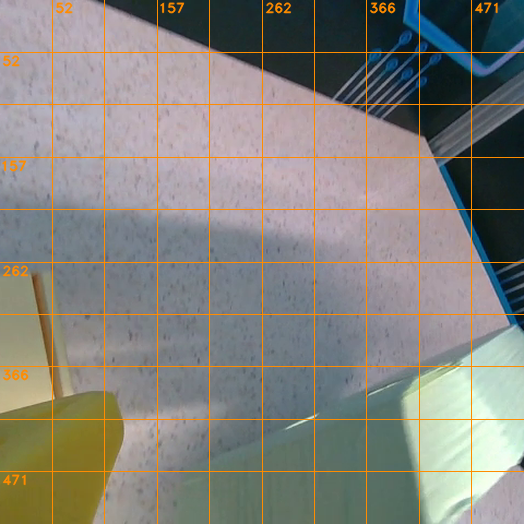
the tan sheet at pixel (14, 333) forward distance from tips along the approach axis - 0.090 metres
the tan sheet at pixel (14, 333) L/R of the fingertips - left
